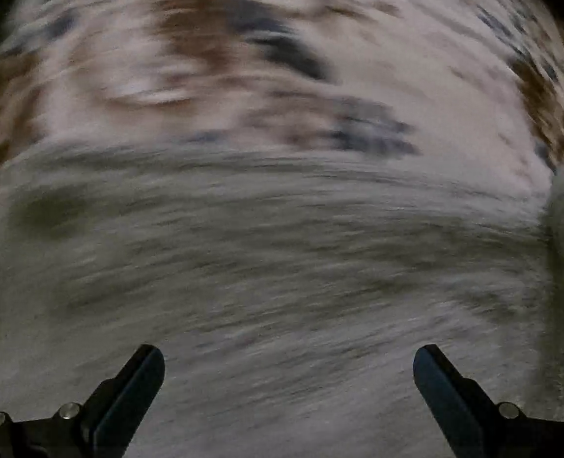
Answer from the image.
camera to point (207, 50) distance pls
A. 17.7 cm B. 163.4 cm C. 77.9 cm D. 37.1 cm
A
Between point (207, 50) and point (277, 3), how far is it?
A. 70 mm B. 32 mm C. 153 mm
A
